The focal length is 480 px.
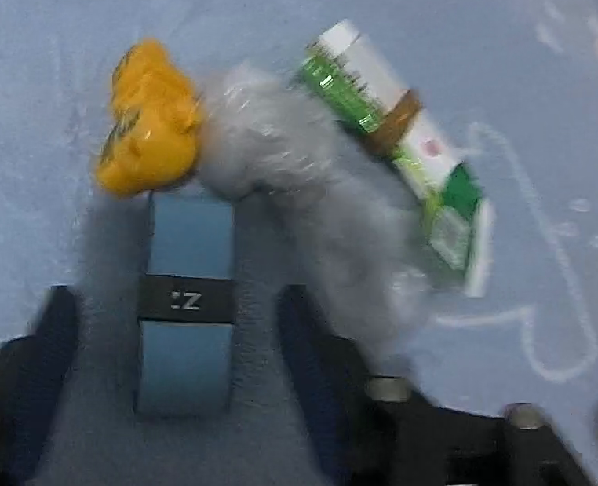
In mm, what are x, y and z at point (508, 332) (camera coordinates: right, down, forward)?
(83, 36, 174)

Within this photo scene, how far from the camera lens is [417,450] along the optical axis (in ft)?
0.225

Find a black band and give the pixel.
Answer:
(187, 298)

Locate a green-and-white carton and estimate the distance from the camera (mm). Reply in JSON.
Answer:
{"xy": [405, 137], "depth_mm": 166}

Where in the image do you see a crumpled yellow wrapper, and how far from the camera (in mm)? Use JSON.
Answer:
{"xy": [150, 129], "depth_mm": 123}

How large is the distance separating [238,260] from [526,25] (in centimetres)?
31.5

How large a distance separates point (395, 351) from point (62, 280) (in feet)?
0.338

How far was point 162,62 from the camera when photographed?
0.138 metres

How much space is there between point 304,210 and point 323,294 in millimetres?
27

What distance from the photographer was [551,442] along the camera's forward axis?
0.069 m

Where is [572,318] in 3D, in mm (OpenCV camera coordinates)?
(127, 38, 193)

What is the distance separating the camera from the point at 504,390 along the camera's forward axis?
16.3cm

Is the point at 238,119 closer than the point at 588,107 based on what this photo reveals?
Yes

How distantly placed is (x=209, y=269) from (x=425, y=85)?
0.503ft

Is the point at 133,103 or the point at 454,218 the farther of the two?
the point at 454,218

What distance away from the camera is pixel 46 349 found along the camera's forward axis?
0.288 ft

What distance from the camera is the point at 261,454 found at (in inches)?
4.80

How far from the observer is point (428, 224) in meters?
0.158

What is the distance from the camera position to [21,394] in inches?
2.89

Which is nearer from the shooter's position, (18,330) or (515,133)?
(18,330)

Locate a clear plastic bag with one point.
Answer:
(275,144)
